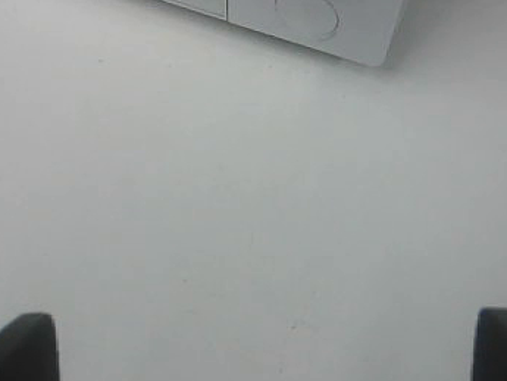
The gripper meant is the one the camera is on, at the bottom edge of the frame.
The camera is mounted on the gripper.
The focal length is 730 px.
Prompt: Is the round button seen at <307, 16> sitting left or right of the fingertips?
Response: right

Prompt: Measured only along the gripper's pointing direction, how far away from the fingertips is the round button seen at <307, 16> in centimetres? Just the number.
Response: 29.0

